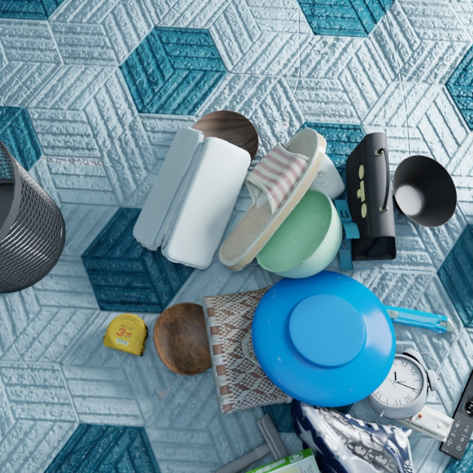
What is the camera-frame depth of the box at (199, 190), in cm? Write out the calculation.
Edges: (222, 139), (169, 261)
True span across the view ≈ 21.6 cm
Apparent span = √((222 - 169)² + (261 - 139)²) = 133 px
Focal length ≈ 600 px
Distance = focal length · true span / apparent span = 600 · 21.6 / 133 = 97.4 cm
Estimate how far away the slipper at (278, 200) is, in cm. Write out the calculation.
Edges: (318, 133), (219, 259)
True span across the view ≈ 25.7 cm
Apparent span = √((318 - 219)² + (259 - 133)²) = 160 px
Distance = focal length · true span / apparent span = 600 · 25.7 / 160 = 96.4 cm
